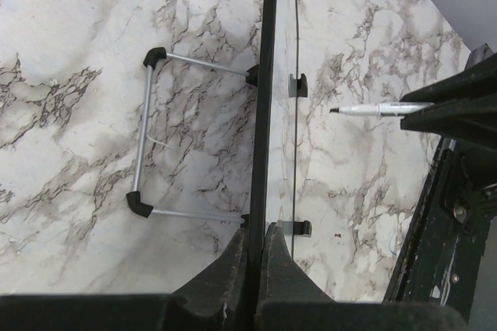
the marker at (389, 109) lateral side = right
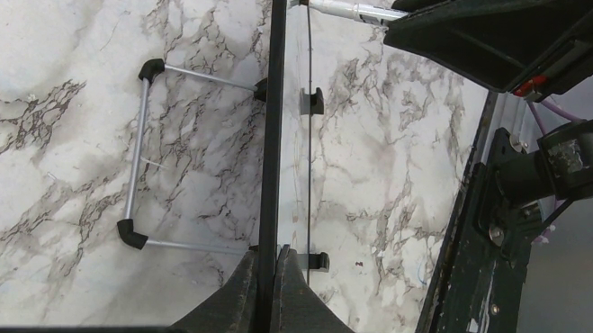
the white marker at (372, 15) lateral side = right
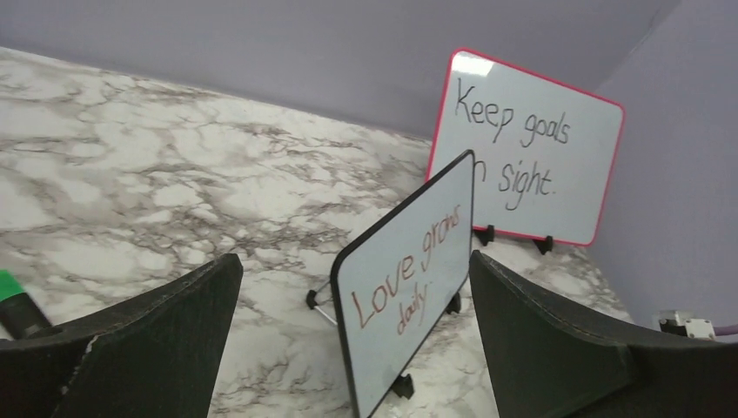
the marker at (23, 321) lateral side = left
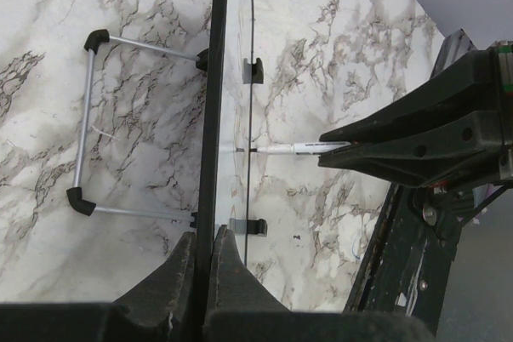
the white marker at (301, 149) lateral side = right
